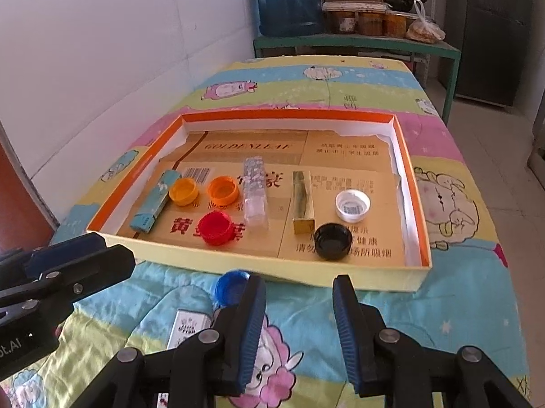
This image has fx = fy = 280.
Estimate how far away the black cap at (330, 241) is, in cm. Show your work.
True span: about 3.0 cm
Opposite edges: (313, 241), (352, 241)
Apparent span = 352 - 313 = 39 px
Distance from the camera = focal length * true span / apparent span = 280 * 3.0 / 39 = 21.5 cm
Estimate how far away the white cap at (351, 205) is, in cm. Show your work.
True span: about 3.1 cm
Opposite edges: (335, 201), (369, 210)
Apparent span = sqrt((369 - 335)^2 + (210 - 201)^2) = 35 px
Distance from the camera = focal length * true span / apparent span = 280 * 3.1 / 35 = 24.8 cm
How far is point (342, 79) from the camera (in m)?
0.519
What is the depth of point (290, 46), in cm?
91.5
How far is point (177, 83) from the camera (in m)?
0.500
